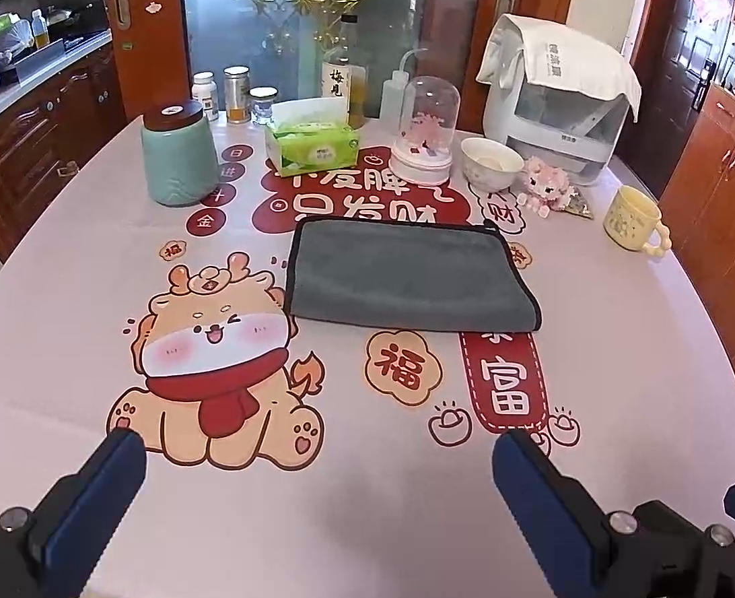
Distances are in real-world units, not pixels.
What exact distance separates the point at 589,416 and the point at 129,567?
0.480 m

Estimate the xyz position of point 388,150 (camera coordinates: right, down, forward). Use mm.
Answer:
(44, -275, 736)

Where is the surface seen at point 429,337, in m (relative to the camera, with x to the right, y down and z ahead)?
(0.068, 0.042, 0.451)

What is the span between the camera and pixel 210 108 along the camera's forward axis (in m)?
0.746

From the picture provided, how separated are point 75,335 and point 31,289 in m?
0.132

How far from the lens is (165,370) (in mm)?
378

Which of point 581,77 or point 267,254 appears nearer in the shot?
point 267,254

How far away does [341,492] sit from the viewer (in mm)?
326

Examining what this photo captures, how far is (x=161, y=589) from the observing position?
240 millimetres

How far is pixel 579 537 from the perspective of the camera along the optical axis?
6.9 centimetres

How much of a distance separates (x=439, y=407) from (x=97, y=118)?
2.062 m

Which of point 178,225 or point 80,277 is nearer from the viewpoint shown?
point 80,277

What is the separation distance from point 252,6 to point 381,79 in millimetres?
317

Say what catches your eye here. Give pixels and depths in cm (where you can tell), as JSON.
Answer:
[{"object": "red tag", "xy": [506, 381], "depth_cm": 42.4}, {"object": "teal lidded jar", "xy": [176, 155], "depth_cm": 49.7}, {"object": "flower badge", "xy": [402, 368], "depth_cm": 42.0}, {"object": "yellow mug", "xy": [634, 219], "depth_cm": 59.4}, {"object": "pink tablecloth", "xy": [318, 506], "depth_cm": 31.4}, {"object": "glass dome ornament", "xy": [425, 132]}]

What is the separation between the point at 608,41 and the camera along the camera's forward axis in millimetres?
670

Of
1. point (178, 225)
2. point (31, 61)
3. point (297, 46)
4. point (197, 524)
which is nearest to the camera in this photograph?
point (197, 524)

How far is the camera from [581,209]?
2.241 ft

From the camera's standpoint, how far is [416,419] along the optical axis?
383mm
